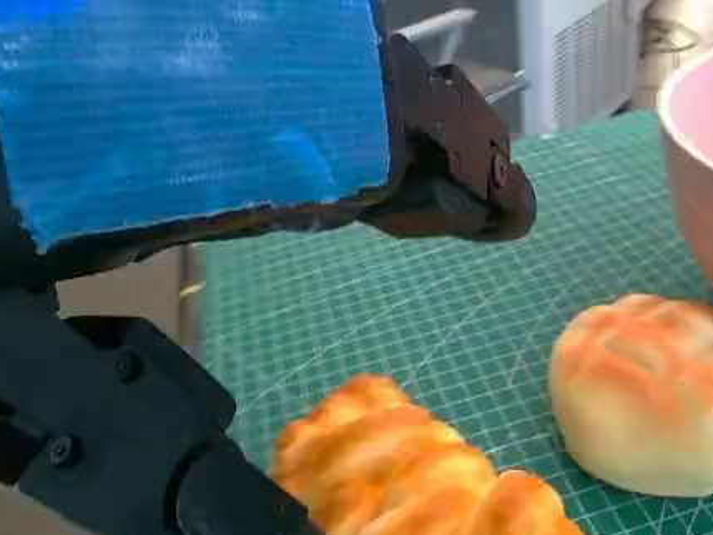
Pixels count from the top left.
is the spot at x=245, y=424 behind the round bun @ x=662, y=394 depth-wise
yes

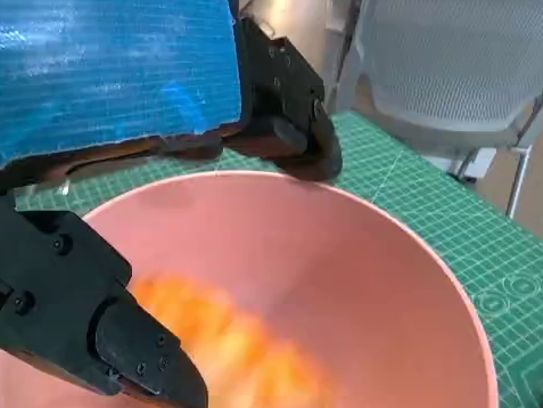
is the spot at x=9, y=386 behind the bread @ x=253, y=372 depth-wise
no

